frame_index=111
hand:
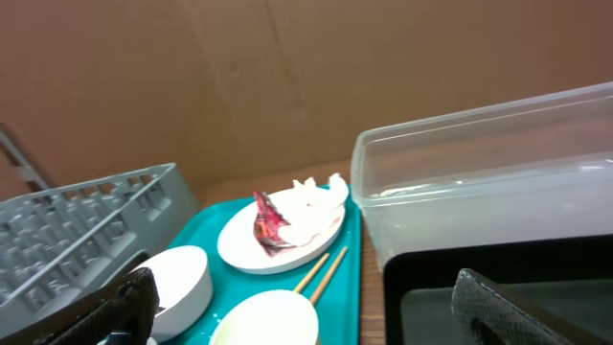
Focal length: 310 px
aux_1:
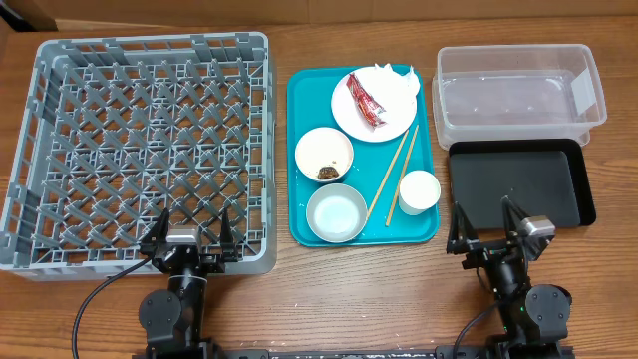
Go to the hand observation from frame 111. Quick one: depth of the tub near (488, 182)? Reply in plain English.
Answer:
25.4 centimeters or so.
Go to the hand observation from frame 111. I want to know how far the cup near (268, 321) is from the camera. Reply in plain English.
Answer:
Its depth is about 23.0 centimeters.
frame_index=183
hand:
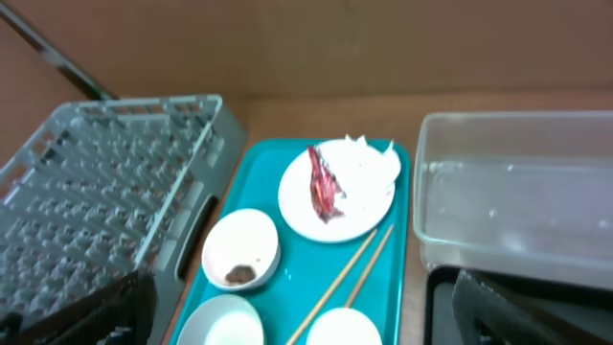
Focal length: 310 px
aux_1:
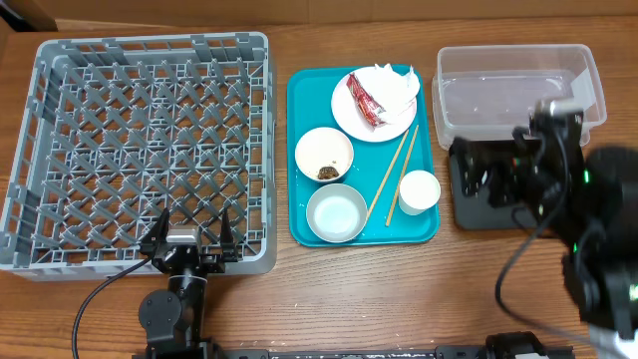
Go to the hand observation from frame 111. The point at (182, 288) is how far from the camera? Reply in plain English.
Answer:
The camera is 38.6 centimeters from the point at (182, 288).
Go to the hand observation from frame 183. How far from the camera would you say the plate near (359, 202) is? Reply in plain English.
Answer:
That's 47.8 centimeters.
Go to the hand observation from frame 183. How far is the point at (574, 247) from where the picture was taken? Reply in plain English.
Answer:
37.1 centimeters from the camera.
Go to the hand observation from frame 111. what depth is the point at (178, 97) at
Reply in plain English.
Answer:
Estimated at 64.1 centimeters.
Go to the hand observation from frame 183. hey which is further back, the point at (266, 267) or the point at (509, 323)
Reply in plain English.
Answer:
The point at (266, 267), by depth.
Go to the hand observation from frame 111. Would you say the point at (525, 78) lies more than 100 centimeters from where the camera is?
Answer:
no
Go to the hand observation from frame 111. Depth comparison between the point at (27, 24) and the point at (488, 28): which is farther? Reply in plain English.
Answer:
The point at (27, 24) is farther.
